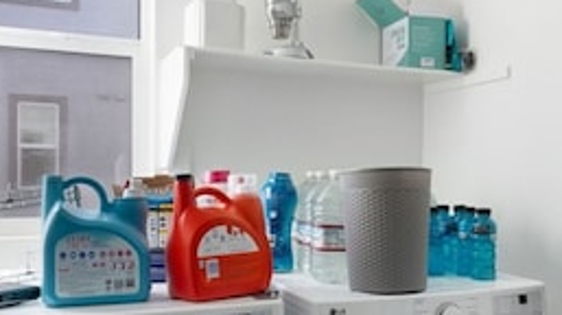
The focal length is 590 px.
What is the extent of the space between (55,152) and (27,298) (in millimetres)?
961

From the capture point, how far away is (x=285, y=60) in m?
2.16

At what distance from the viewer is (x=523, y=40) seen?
82.4 inches

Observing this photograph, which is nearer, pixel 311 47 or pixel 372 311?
pixel 372 311

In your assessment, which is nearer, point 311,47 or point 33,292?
point 33,292

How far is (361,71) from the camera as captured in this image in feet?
7.50

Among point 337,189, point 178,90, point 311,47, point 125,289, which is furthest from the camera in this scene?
point 311,47

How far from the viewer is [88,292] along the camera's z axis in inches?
50.4

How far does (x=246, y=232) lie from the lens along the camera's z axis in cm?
141

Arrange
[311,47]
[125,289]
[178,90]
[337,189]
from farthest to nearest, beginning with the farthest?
1. [311,47]
2. [178,90]
3. [337,189]
4. [125,289]

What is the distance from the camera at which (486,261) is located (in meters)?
1.68

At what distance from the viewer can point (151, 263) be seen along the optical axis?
148 centimetres

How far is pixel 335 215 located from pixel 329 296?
31cm

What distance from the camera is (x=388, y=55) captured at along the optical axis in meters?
2.42

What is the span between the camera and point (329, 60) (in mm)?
2447

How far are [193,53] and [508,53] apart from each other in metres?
1.12

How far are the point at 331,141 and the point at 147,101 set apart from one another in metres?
0.75

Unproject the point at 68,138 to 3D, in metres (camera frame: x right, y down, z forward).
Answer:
(-0.77, -0.06, 2.20)

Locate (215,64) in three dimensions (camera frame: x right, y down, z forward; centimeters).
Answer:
(-24, -33, 221)

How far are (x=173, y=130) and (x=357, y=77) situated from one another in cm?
80

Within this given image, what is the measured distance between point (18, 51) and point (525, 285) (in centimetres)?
184

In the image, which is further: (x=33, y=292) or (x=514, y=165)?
(x=514, y=165)

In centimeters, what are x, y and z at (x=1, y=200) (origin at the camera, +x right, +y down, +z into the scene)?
(-96, 15, 207)
